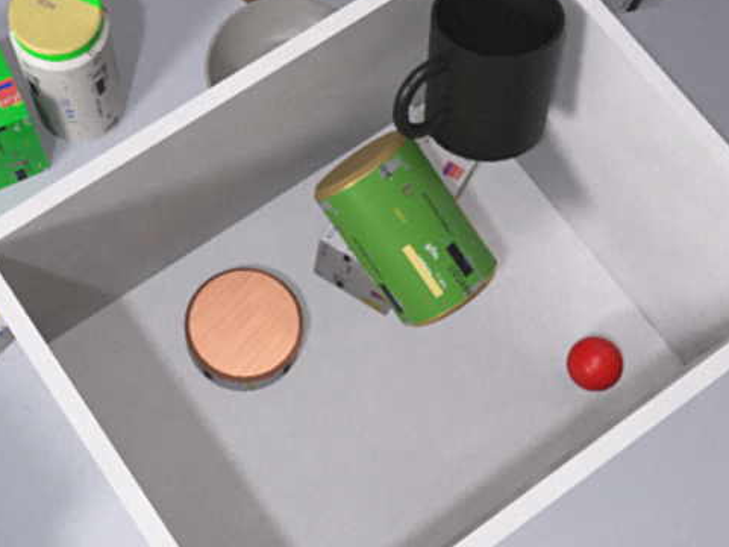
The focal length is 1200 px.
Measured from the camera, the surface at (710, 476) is 34.7 inches away.
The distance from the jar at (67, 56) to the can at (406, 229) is 10.1 inches.
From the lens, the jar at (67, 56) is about 30.9 inches away.
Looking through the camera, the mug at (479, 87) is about 28.4 inches away.
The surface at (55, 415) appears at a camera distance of 33.3 inches.
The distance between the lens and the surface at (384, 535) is 33.1 inches.
